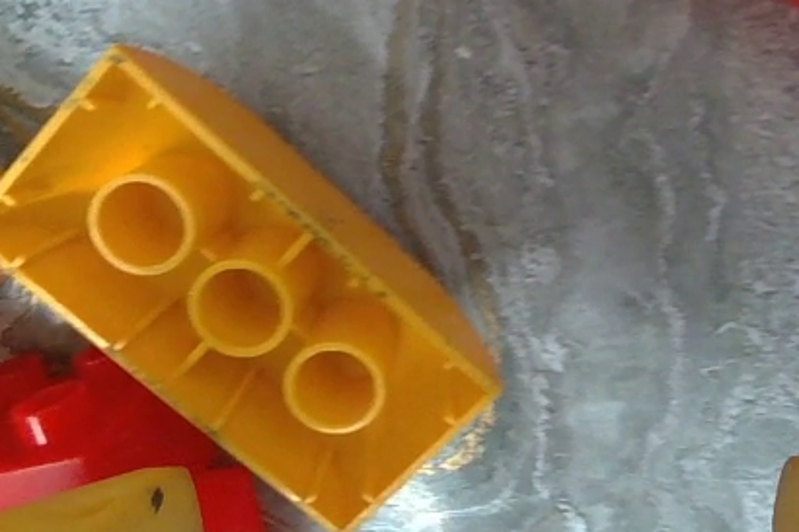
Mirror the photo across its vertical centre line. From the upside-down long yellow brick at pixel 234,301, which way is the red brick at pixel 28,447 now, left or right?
right
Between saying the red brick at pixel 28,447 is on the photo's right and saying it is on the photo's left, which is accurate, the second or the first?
the second
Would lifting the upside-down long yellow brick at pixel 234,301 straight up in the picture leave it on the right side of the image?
no
